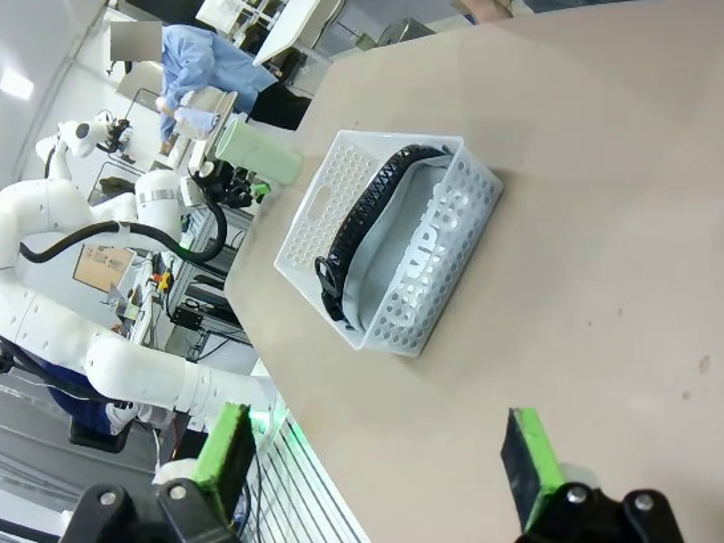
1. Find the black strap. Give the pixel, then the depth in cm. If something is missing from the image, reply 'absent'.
(362, 234), 44.9 centimetres
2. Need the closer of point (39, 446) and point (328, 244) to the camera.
point (328, 244)
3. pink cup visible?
No.
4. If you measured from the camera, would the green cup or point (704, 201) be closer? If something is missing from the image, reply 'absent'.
point (704, 201)
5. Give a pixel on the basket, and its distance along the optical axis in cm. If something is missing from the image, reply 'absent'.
(389, 252), 46.1 centimetres
